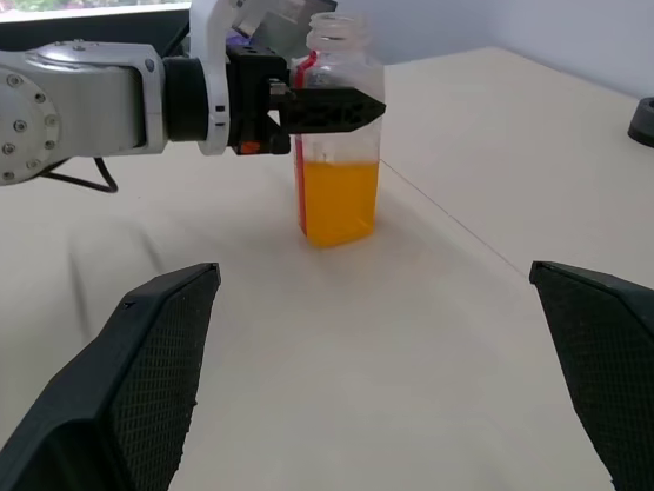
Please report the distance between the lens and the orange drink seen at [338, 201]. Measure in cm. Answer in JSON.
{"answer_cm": 32.9}
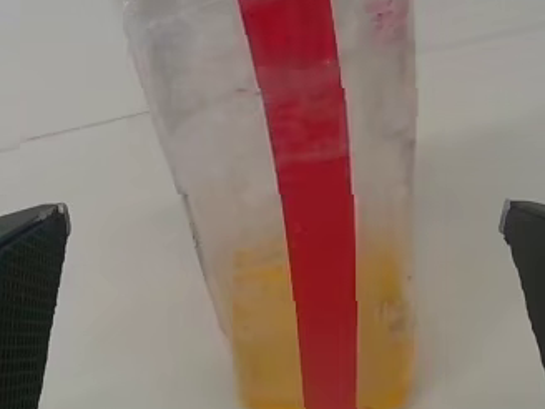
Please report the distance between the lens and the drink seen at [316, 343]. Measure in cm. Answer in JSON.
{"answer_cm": 14.2}
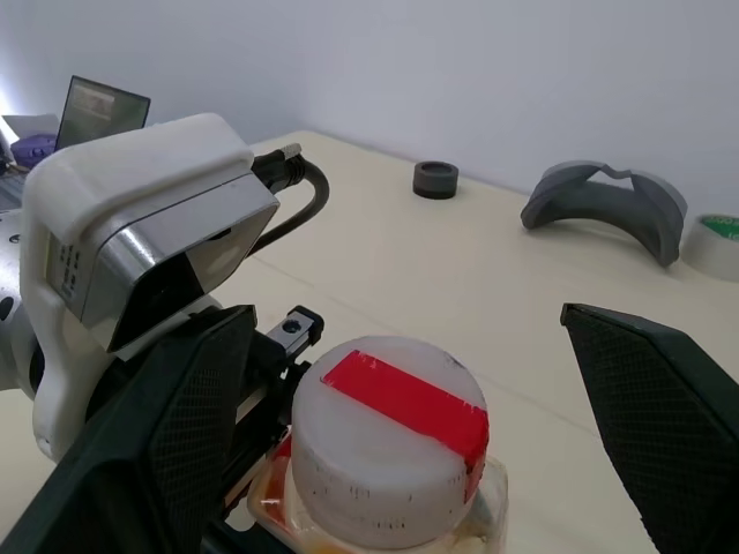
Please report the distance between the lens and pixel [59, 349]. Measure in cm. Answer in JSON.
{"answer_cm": 11.3}
